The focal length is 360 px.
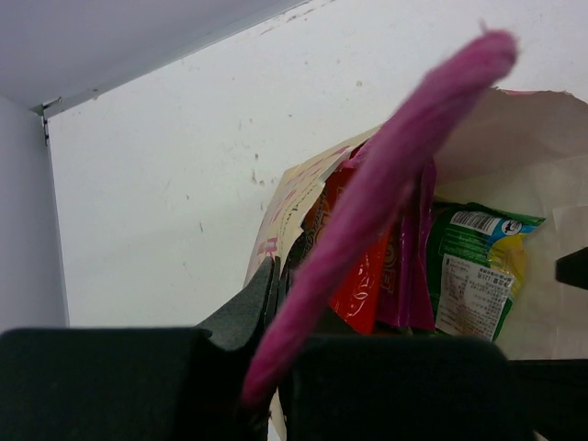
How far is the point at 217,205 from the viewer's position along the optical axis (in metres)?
0.468

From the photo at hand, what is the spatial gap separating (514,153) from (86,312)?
0.514 m

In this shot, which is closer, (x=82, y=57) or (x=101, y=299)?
(x=101, y=299)

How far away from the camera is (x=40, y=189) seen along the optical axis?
542 mm

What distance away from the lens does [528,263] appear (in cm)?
23.6

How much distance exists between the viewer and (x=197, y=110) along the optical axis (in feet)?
1.674

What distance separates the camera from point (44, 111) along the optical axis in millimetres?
581

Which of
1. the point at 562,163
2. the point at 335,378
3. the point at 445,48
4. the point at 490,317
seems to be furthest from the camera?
the point at 445,48

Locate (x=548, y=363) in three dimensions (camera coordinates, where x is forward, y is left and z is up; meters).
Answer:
(0.105, -0.074, -0.042)

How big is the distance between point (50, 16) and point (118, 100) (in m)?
0.125

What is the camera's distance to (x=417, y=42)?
460 mm

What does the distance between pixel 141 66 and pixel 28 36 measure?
5.62 inches

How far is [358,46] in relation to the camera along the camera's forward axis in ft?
1.569

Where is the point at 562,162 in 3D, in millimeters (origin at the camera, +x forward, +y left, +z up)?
(214, -159, 37)

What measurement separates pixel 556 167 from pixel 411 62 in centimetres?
29.3

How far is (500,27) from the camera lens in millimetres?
441

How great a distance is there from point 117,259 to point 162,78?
0.277 metres

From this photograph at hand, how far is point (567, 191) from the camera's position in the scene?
0.217m

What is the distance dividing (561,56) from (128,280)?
1.972 ft

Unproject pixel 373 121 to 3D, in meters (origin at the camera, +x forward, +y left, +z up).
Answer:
(0.448, -0.092, 0.127)

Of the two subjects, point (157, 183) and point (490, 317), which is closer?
point (490, 317)

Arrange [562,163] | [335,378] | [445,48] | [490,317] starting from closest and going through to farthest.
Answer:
[335,378] < [562,163] < [490,317] < [445,48]

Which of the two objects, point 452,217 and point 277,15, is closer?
point 452,217
